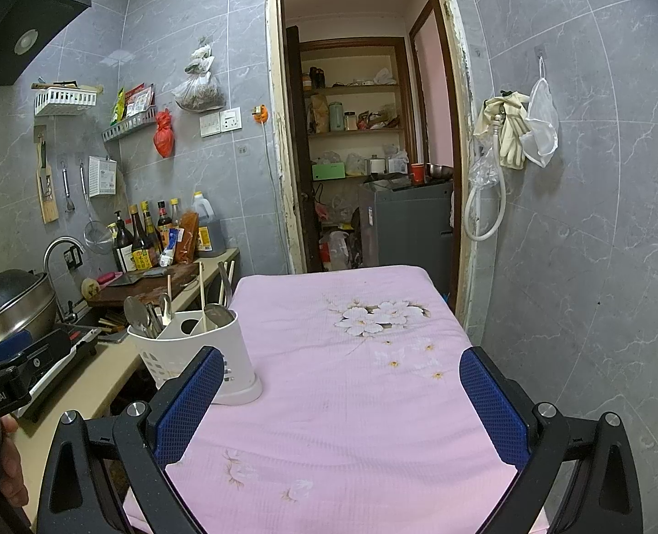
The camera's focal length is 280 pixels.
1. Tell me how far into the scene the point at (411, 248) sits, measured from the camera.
The camera is 1444mm from the point at (411, 248).
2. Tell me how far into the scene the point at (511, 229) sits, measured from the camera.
The camera is 889mm from the point at (511, 229).
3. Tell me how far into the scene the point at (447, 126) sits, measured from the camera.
The camera is 1434mm from the point at (447, 126).
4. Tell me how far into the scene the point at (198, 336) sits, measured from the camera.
The camera is 314mm from the point at (198, 336).
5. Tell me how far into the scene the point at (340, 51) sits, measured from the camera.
The camera is 1818mm from the point at (340, 51).
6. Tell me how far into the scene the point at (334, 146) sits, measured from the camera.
The camera is 2183mm from the point at (334, 146).
